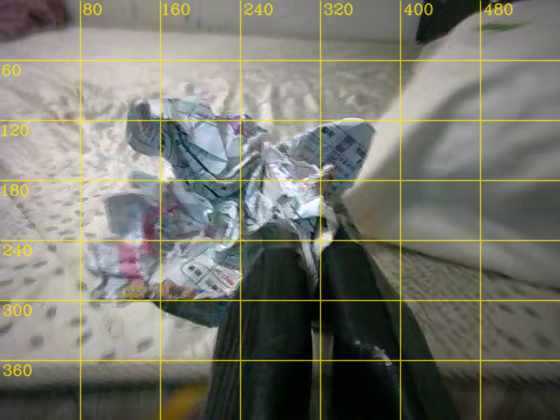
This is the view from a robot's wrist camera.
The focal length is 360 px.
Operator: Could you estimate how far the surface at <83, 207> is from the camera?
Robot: 27.3 cm.
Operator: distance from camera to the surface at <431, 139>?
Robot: About 21.7 cm.
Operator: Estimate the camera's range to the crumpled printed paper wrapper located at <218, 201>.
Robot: About 12.1 cm from the camera.
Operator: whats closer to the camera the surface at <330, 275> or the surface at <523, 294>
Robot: Looks like the surface at <330, 275>.
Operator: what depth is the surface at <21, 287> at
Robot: 20.4 cm or so.
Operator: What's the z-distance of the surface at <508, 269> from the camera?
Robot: Looks like 22.6 cm.
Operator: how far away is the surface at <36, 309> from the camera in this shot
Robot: It's about 19.2 cm away.
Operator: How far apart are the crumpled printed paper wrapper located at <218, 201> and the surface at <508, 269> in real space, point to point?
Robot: I get 20.1 cm.
